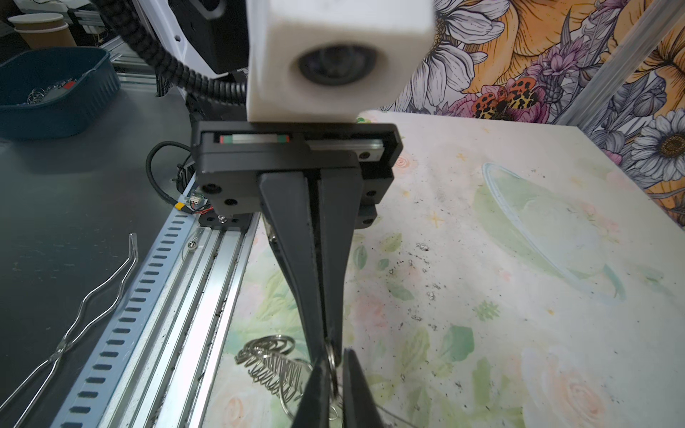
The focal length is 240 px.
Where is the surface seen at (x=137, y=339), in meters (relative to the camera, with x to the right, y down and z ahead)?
(-0.215, 0.116, 0.259)

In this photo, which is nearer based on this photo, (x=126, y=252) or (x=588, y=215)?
(x=126, y=252)

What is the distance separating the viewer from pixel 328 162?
11.2 cm

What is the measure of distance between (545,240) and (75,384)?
2.006 feet

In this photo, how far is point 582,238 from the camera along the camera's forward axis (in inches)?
15.17

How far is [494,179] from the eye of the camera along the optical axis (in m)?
0.46

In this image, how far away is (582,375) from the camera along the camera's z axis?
26.5cm

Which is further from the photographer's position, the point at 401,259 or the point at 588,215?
the point at 588,215

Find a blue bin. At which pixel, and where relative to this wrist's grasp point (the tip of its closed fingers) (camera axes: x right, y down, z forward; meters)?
(55, 85), offset (-0.611, -0.334, 0.427)

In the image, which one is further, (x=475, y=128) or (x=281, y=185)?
(x=475, y=128)

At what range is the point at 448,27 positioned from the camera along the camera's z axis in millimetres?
509

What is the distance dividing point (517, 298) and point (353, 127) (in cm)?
32.9

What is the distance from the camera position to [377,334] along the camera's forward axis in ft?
0.91

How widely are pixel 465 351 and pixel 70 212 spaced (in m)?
0.56

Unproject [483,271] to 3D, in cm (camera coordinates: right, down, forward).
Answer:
(20.7, 6.2, 33.5)

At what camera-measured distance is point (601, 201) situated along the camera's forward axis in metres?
0.44

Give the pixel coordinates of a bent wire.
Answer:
[92, 304]

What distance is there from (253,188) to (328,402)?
0.280ft

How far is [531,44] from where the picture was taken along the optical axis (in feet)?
1.72
